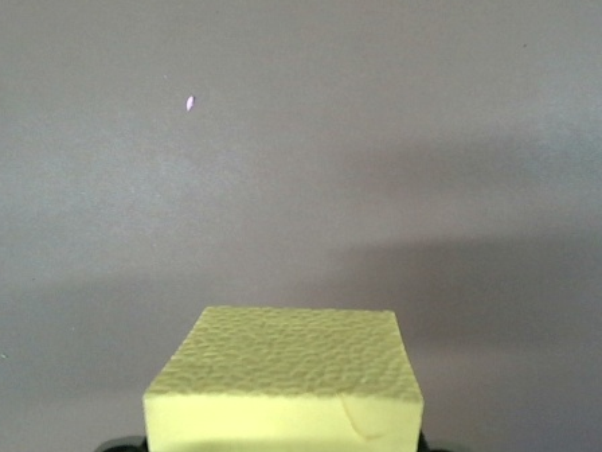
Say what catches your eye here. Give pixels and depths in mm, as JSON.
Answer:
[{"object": "yellow cube", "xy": [284, 394], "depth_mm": 105}]

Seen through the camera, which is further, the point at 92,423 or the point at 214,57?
the point at 92,423

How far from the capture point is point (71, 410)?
35.1cm

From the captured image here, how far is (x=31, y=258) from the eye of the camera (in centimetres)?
34.2

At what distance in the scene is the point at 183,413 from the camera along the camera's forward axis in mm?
107

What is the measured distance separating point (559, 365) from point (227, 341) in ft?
0.93

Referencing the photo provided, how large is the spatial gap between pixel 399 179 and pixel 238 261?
0.377 ft

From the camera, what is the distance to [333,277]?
334 millimetres

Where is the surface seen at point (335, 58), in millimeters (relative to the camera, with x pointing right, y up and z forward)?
(21, 103, 321)

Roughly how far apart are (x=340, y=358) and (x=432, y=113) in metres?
0.23

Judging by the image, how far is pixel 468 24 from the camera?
315 millimetres

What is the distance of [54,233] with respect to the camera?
340mm

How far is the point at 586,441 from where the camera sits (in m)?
0.34

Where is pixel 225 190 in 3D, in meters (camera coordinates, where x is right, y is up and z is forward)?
(-0.048, 0.022, 0.332)

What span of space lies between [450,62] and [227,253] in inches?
7.22

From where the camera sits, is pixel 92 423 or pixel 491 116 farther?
pixel 92 423

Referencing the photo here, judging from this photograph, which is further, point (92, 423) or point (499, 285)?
point (92, 423)

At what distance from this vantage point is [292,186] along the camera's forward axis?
0.33 m
